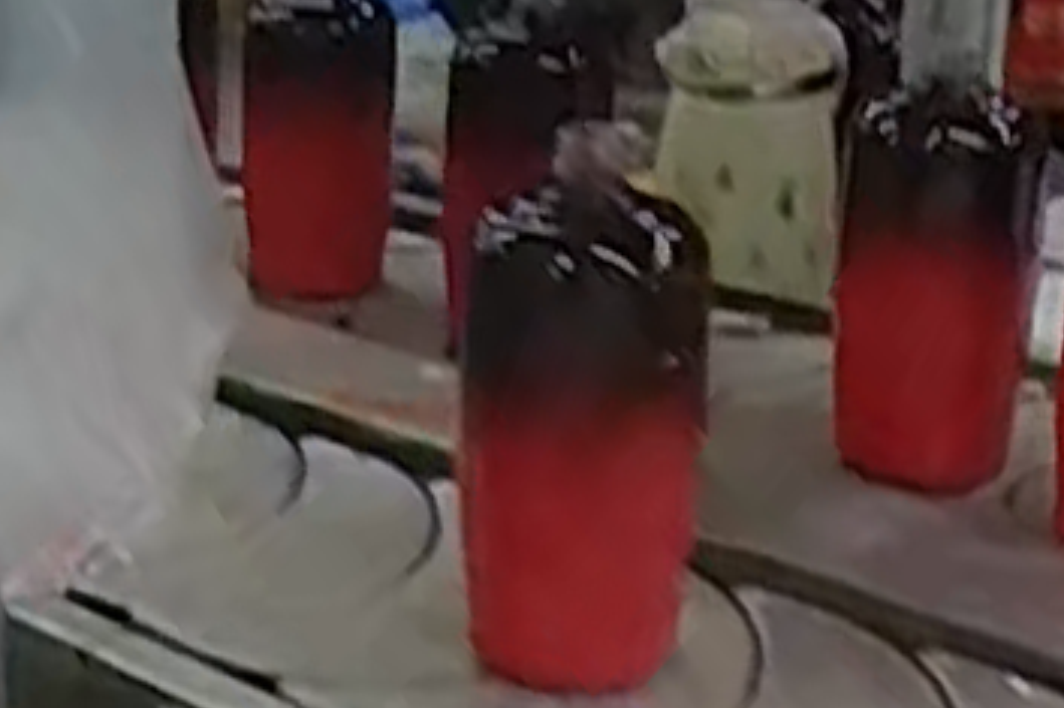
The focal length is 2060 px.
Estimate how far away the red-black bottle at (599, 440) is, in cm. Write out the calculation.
Edge pixels: (592, 119), (571, 694)
True size ≈ 19.8 cm
Size in the image = √((592 − 571)² + (694 − 119)²) = 575 px
Distance = focal length × true size ÷ size in the image = 2060 × 19.8 ÷ 575 = 70.9 cm
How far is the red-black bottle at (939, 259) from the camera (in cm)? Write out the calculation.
Edge pixels: (954, 73), (916, 491)
True size ≈ 17.6 cm
Size in the image = √((954 − 916)² + (491 − 73)²) = 420 px
Distance = focal length × true size ÷ size in the image = 2060 × 17.6 ÷ 420 = 86.3 cm
